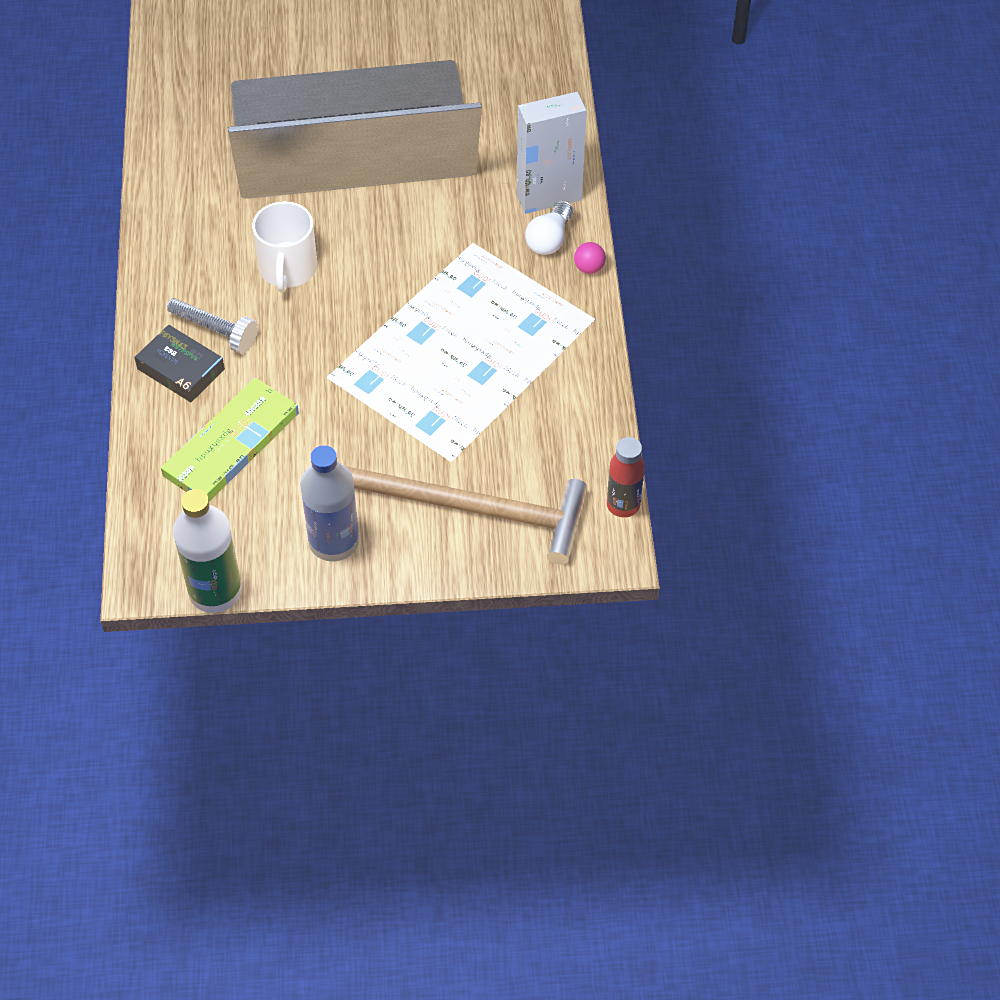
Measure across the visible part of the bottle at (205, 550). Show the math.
Physical size ≈ 6.4 cm
Edge pixels: (179, 557), (233, 544)
Apparent size = √((233 − 179)² + (557 − 544)²) = 56 px
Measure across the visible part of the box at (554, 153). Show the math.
Physical size ≈ 9.0 cm
Edge pixels: (517, 153), (583, 153)
Apparent size = 583 − 517 = 66 px
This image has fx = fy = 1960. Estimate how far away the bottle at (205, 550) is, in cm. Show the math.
Distance from the camera = focal length × physical size / apparent size = 1960 × 6.4 / 56 = 224.0 cm
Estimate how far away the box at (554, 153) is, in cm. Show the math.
Distance from the camera = focal length × physical size / apparent size = 1960 × 9.0 / 66 = 267.3 cm
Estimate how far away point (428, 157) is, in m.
2.655
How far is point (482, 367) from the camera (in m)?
2.545
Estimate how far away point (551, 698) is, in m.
3.194
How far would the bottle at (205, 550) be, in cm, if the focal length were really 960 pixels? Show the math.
Distance from the camera = focal length × physical size / apparent size = 960 × 6.4 / 56 = 109.7 cm
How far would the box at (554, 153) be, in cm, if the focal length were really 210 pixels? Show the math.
Distance from the camera = focal length × physical size / apparent size = 210 × 9.0 / 66 = 28.6 cm
